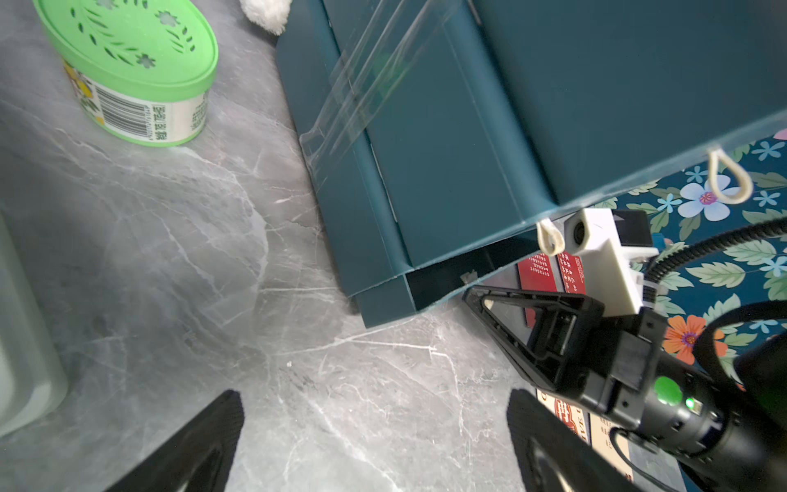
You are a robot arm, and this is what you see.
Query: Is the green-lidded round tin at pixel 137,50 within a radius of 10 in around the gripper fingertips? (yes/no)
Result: Yes.
